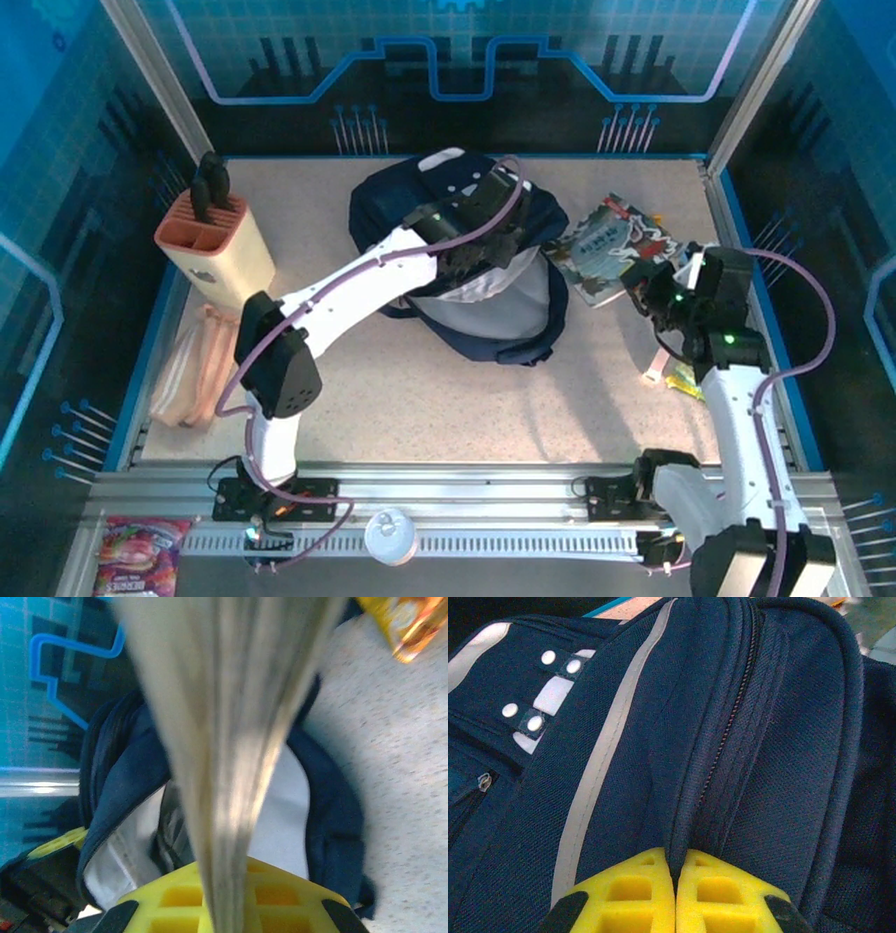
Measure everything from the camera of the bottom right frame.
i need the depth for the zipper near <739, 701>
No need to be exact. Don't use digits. Nine centimetres.
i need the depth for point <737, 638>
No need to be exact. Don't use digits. Nine centimetres.
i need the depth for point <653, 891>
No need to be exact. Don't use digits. Six centimetres.
